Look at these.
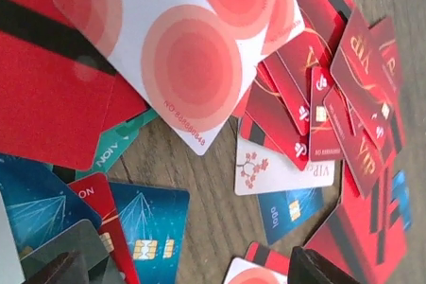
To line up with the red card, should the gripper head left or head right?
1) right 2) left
2
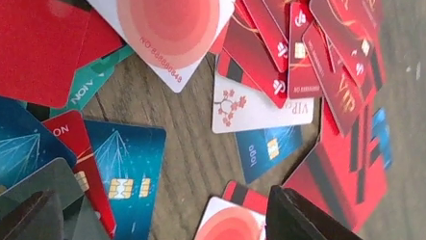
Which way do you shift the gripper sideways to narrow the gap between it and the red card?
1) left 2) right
1
